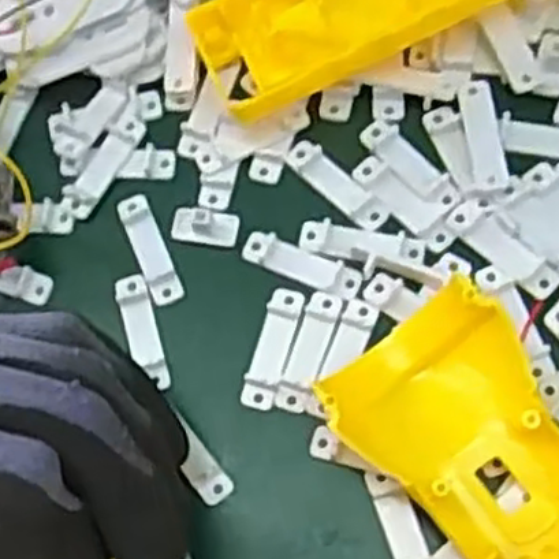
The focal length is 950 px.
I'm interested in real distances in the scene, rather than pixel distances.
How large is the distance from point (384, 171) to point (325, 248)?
0.03m

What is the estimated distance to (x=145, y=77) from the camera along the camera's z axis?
31.0 cm

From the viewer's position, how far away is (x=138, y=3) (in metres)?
0.31

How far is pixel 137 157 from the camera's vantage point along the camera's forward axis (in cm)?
30.3

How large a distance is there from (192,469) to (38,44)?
0.15 meters

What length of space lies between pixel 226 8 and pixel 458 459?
153mm

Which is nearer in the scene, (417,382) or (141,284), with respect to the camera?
(417,382)

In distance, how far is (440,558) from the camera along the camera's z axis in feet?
0.81

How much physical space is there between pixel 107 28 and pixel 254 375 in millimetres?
122

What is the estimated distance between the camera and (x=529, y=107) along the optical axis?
292mm

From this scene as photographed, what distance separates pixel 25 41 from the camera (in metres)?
0.31

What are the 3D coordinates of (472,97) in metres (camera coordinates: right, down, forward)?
(0.057, -0.053, 0.292)

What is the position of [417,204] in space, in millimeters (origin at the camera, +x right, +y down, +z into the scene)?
(40, -21, 286)

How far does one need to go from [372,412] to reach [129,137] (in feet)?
0.39

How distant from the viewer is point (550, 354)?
26.7cm

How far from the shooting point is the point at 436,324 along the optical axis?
0.26m

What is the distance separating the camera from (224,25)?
11.88 inches

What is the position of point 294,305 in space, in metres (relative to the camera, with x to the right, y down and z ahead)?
(0.004, 0.008, 0.281)

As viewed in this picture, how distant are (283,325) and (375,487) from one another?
54 mm
